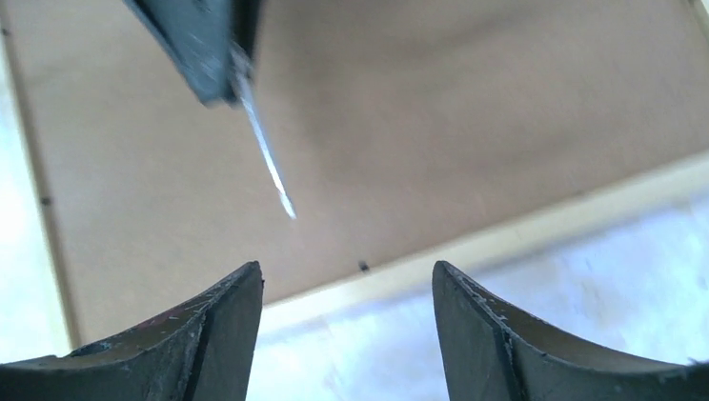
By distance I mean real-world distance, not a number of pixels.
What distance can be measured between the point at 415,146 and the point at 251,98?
99mm

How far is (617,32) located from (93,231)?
0.344m

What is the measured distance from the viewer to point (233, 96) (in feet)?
0.597

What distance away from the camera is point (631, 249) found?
8.45 inches

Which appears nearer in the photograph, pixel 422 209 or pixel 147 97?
pixel 422 209

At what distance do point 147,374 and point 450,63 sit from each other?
0.224m

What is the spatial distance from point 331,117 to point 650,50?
0.178m

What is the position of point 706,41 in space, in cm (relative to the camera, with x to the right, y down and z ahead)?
(18.5, -8.3, 21.5)

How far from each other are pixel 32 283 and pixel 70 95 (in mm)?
137

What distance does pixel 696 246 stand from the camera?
208 millimetres

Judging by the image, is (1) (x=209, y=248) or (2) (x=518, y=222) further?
(1) (x=209, y=248)

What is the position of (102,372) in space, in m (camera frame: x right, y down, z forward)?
(-0.033, 0.023, 0.053)

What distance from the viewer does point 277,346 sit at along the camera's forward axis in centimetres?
24.9

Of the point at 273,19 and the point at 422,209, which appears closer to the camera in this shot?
the point at 422,209

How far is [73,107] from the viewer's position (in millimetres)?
293

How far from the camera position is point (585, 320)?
8.49 inches

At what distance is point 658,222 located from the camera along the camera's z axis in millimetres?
213

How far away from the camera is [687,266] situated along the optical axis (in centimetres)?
20.8

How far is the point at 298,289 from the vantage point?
24.2 centimetres

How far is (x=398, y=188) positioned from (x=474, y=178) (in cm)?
4.2

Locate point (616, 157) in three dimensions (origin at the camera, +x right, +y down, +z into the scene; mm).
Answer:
(139, -23, 217)
